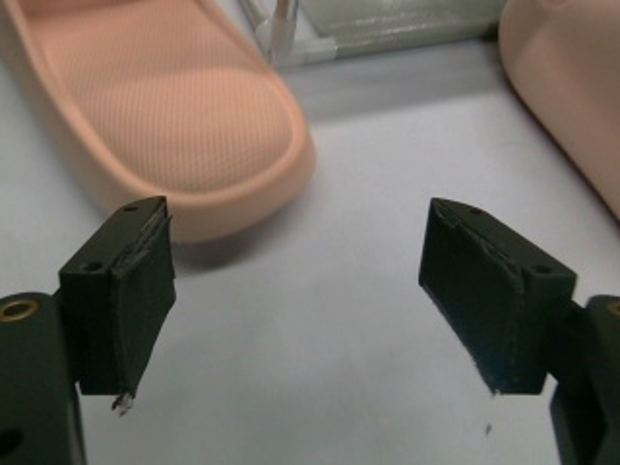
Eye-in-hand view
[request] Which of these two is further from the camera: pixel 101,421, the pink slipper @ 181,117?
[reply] the pink slipper @ 181,117
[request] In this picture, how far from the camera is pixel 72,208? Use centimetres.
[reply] approximately 15.7 cm
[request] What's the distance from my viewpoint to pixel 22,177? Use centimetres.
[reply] approximately 16.1 cm
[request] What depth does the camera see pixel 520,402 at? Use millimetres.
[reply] approximately 147 mm
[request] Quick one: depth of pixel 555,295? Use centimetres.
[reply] approximately 7.7 cm
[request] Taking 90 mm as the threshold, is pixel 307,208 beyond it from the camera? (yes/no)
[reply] yes
